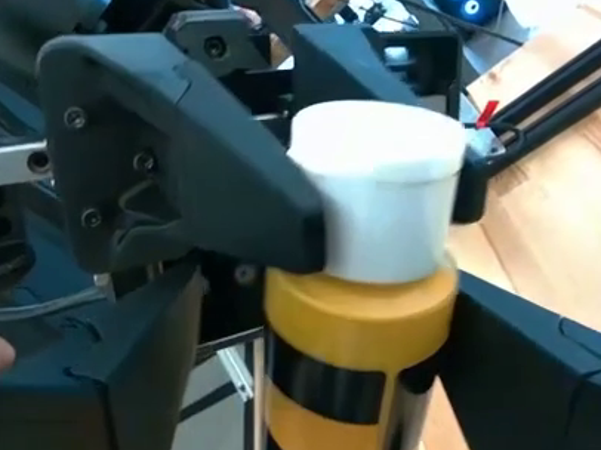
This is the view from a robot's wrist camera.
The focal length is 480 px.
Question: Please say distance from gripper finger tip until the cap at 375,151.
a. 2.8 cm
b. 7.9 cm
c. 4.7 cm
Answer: c.

